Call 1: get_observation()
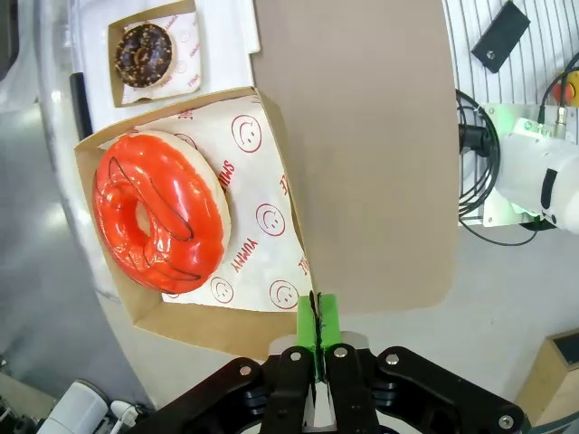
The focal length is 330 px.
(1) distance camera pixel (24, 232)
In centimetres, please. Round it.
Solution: Approx. 171 centimeters
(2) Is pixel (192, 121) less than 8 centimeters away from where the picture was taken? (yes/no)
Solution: No
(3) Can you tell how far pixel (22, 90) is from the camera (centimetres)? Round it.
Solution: Approx. 135 centimeters
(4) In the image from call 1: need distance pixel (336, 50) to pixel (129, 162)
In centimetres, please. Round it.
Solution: Approx. 34 centimeters
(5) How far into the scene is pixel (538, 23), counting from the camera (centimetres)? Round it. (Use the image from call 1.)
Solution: Approx. 42 centimeters
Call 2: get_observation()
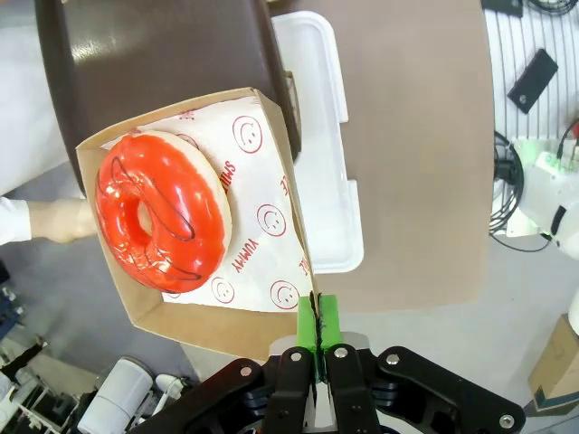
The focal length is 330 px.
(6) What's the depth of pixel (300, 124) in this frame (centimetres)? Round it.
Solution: Approx. 51 centimeters
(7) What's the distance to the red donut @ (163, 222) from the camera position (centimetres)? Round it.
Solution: Approx. 14 centimeters
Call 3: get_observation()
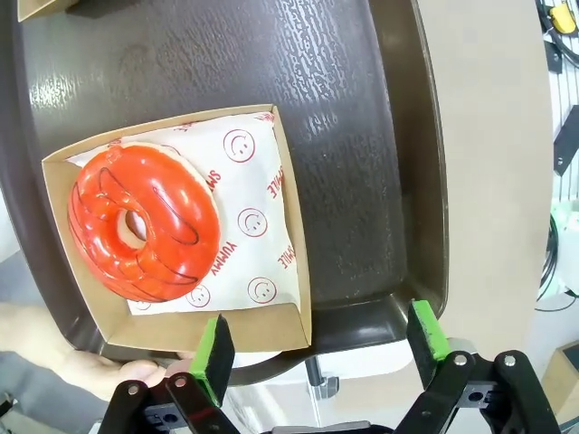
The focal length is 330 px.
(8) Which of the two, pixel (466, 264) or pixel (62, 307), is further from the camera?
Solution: Pixel (466, 264)
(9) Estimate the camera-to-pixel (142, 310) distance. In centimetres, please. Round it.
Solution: Approx. 21 centimeters
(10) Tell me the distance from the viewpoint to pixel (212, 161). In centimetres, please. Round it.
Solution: Approx. 16 centimeters
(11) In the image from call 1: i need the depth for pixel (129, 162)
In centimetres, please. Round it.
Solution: Approx. 14 centimeters
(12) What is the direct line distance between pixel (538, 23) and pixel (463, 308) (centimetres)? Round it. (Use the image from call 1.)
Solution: Approx. 132 centimeters
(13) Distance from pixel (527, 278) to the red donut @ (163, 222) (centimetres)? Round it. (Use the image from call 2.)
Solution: Approx. 191 centimeters
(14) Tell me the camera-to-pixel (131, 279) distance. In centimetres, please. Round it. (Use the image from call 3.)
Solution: Approx. 16 centimeters
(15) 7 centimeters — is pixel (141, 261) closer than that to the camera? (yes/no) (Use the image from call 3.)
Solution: No
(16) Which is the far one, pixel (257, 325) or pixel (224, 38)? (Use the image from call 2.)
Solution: Pixel (224, 38)
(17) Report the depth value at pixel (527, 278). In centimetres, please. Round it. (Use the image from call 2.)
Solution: Approx. 144 centimeters
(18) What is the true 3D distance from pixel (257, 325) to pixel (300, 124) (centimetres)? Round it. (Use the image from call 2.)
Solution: Approx. 39 centimeters
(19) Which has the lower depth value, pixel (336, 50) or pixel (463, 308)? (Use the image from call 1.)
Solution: Pixel (336, 50)
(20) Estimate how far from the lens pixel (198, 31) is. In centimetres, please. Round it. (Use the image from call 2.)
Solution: Approx. 28 centimeters
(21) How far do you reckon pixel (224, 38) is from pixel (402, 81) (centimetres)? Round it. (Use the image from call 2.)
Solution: Approx. 31 centimeters
